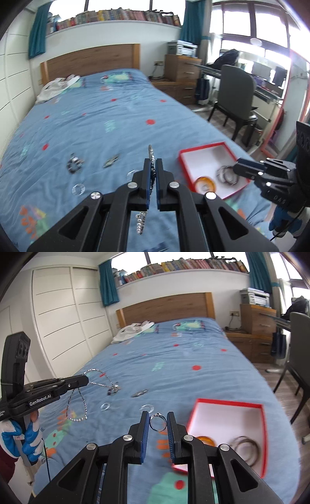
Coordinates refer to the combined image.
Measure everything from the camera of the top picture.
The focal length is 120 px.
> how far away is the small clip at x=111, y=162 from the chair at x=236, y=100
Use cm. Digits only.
109.1
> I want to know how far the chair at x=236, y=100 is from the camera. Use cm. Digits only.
86.6
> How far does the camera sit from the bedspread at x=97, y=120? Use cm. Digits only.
58.0
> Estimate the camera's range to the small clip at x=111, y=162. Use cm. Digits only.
37.5
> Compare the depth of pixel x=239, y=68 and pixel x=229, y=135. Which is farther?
pixel x=229, y=135
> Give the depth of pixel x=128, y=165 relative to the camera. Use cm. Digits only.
37.1
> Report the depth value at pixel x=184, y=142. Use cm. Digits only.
47.6
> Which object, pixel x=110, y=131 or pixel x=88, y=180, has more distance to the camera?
pixel x=110, y=131
